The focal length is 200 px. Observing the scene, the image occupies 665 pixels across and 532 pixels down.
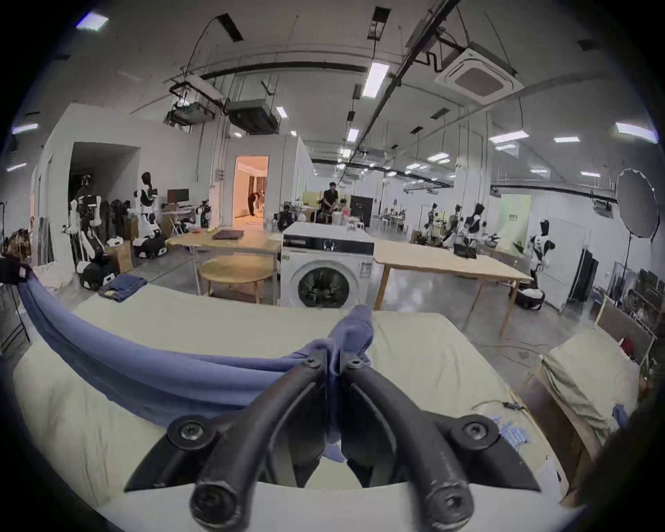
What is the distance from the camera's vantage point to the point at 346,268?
1248 mm

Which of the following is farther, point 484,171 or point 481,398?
point 484,171

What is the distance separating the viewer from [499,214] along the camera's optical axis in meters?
3.712

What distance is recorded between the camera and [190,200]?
4.698m

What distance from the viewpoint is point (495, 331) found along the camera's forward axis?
169.3cm

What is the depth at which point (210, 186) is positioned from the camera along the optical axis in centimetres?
472.0

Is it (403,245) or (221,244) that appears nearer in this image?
(221,244)

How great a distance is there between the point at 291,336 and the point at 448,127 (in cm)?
751.4

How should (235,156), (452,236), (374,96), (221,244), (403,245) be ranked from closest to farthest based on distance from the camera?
(221,244) → (403,245) → (374,96) → (452,236) → (235,156)

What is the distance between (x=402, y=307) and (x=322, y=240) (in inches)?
60.10

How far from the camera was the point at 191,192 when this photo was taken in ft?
15.279

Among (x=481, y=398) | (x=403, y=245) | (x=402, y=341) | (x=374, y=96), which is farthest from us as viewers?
(x=374, y=96)

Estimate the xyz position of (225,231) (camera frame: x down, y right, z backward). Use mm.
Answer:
(-302, -923, -1523)

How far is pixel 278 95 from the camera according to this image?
512.4 cm

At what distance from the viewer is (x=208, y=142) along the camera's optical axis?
427.1cm

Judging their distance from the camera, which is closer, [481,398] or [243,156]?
[481,398]

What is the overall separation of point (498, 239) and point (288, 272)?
4.343 meters

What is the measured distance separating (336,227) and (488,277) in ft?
4.297

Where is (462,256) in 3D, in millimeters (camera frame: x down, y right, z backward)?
(-96, 1290, -1678)

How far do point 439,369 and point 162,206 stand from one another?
578.5cm

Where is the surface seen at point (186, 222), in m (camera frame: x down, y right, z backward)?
(-0.885, -2.957, -3.226)

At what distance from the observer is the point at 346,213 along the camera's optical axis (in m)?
1.630

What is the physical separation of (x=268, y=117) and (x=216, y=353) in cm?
584.7
